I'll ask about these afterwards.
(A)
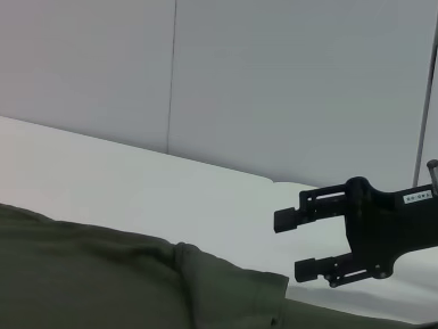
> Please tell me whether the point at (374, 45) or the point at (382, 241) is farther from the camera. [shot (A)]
The point at (374, 45)
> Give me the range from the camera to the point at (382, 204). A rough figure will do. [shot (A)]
21 inches
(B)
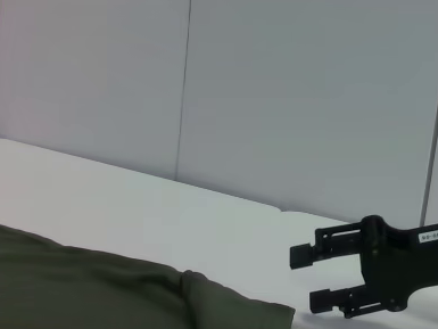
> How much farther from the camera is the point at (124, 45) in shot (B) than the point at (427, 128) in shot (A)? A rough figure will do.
9 inches
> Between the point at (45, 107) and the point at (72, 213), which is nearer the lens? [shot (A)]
The point at (72, 213)
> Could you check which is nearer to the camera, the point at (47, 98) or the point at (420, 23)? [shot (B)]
The point at (420, 23)
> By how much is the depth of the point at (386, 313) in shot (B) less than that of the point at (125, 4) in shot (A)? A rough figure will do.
17 inches
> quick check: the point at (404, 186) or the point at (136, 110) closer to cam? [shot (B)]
The point at (404, 186)
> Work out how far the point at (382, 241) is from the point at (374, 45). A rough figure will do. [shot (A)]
15 inches
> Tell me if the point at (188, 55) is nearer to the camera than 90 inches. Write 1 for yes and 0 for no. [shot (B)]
1
